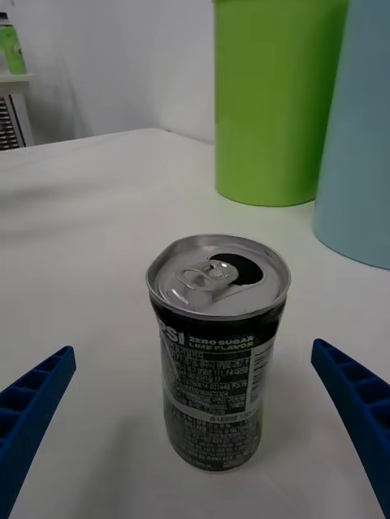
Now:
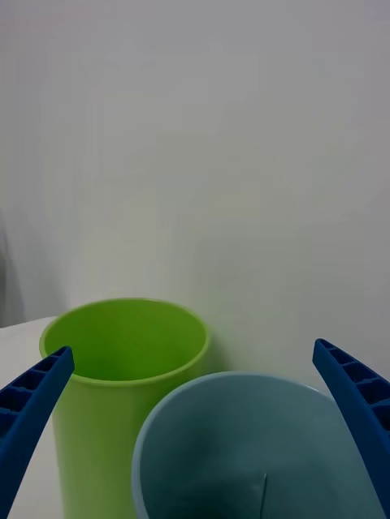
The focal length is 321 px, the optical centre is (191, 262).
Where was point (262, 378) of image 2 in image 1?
out of view
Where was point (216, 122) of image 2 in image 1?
out of view
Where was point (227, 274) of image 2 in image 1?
out of view
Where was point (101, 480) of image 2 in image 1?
[270, 117]
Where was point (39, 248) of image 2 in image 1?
[119, 70]
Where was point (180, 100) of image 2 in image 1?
out of view
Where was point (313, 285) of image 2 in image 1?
out of view
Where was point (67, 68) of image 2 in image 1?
out of view
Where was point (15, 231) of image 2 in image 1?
[86, 70]
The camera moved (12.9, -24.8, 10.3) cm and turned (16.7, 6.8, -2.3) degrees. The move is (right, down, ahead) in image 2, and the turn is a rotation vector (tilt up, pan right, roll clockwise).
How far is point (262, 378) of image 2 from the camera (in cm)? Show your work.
Same point in image 1: out of view, so can't triangulate
Estimated depth ≈ 26.4 cm
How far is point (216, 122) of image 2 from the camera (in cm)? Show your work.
Same point in image 1: out of view, so can't triangulate
Estimated depth ≈ 32.6 cm
